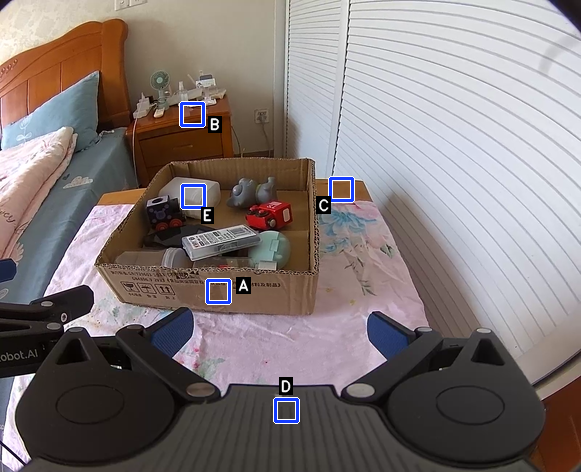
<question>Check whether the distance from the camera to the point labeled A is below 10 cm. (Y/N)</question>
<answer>N</answer>
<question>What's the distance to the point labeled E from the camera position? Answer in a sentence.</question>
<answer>The point labeled E sits about 37.4 cm away.</answer>
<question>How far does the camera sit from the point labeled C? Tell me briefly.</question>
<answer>48.7 cm.</answer>
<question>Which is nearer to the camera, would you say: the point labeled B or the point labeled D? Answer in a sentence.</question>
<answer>The closer one is the point labeled D.</answer>
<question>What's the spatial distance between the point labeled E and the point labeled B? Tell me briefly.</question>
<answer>About 84.9 cm.</answer>
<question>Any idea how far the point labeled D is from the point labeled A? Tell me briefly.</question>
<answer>22.8 cm</answer>
